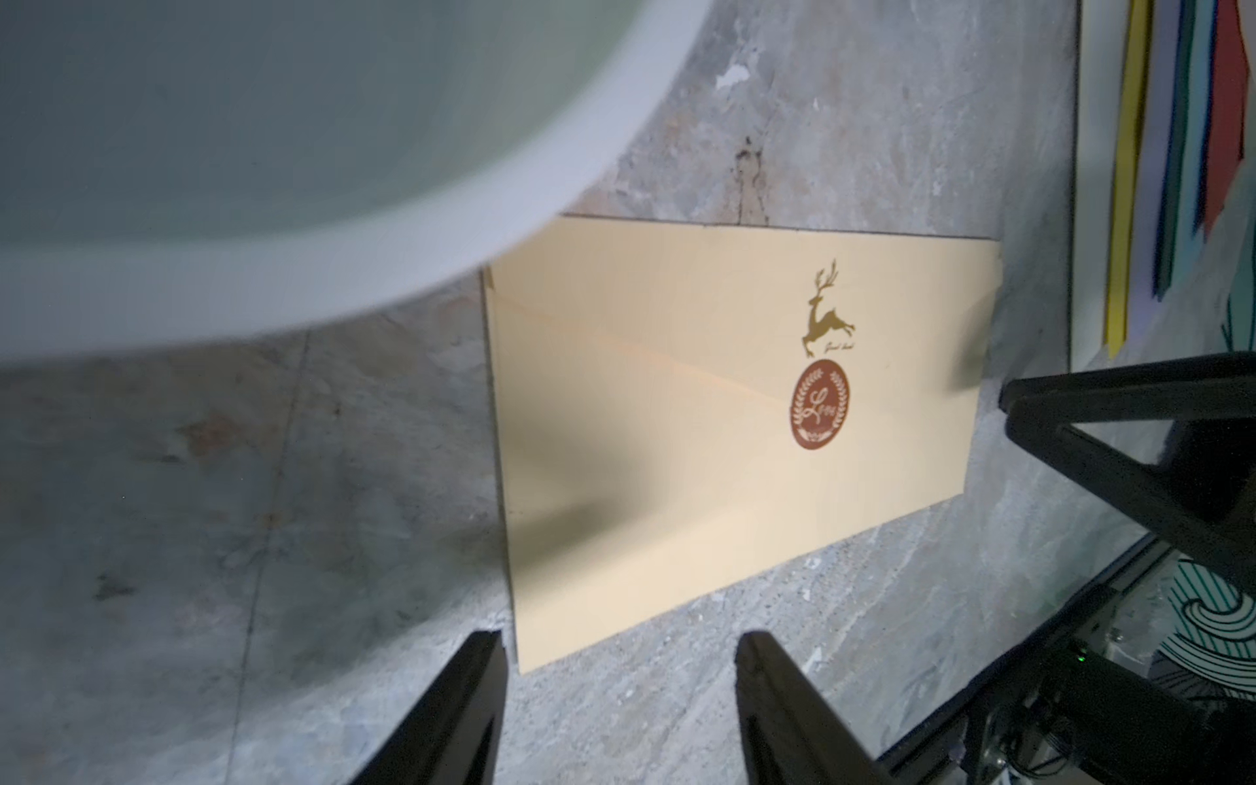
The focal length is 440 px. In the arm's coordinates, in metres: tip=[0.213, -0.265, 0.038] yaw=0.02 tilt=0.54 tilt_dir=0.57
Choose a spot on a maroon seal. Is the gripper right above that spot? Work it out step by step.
Maroon seal: pixel (821, 394)
Where the gripper would land: (567, 571)
Error right in the picture ≈ 0.097 m
Error up in the picture ≈ 0.039 m
Picture right, in the arm's axes = (cos(yaw), sin(yaw)) = (cos(0.02), sin(0.02)) = (1.000, 0.020)
Picture up, in the arm's axes = (-sin(yaw), cos(yaw)) = (-0.020, 1.000)
Move = error right * picture right + error up * picture up = 0.097 * (1.000, 0.020) + 0.039 * (-0.020, 1.000) = (0.096, 0.041) m
Target = tip + move = (0.213, -0.265) + (0.096, 0.041) = (0.309, -0.224) m
Distance to move = sqrt(0.096^2 + 0.041^2) = 0.104 m
Lined up (within 0.02 m)? 0.104 >= 0.02, so no
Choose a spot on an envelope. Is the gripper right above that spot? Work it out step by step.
Envelope: pixel (734, 380)
Where the gripper would land: (567, 571)
Error right in the picture ≈ 0.056 m
Error up in the picture ≈ 0.047 m
Picture right, in the arm's axes = (cos(yaw), sin(yaw)) = (cos(0.02), sin(0.02)) = (1.000, 0.020)
Picture up, in the arm's axes = (-sin(yaw), cos(yaw)) = (-0.020, 1.000)
Move = error right * picture right + error up * picture up = 0.056 * (1.000, 0.020) + 0.047 * (-0.020, 1.000) = (0.055, 0.048) m
Target = tip + move = (0.213, -0.265) + (0.055, 0.048) = (0.268, -0.217) m
Distance to move = sqrt(0.055^2 + 0.048^2) = 0.073 m
Lined up (within 0.02 m)? 0.073 >= 0.02, so no
